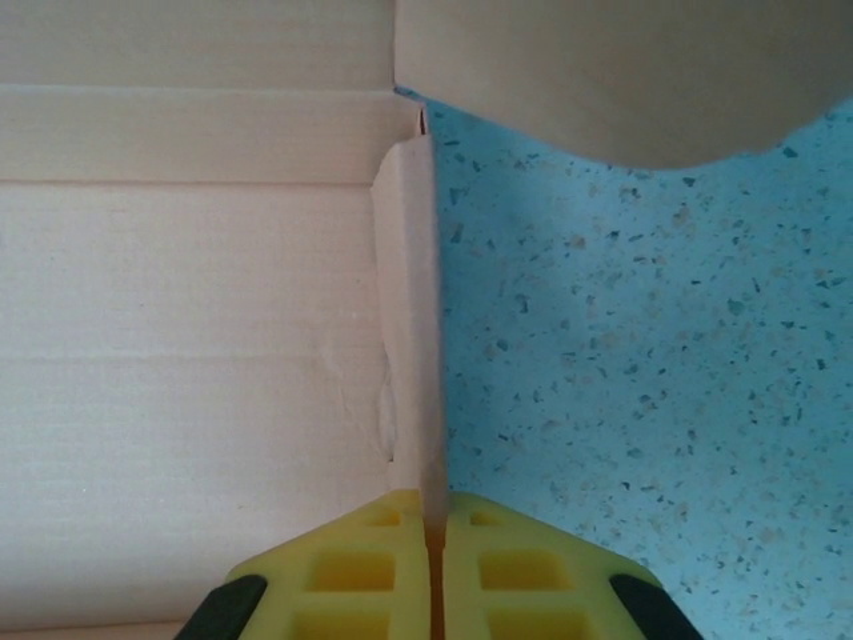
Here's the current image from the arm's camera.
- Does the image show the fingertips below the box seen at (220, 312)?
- Yes.
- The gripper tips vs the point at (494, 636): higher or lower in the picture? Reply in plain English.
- The gripper tips are higher in the picture.
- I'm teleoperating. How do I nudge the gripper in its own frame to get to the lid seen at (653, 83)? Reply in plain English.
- Move 2.2 inches to the right, 2.7 inches up and 3.0 inches forward.
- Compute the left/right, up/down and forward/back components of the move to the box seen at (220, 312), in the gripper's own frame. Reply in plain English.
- In the end effector's own frame, reaching the box seen at (220, 312) takes a move of 1.9 inches to the left, 0.9 inches up and 1.5 inches forward.
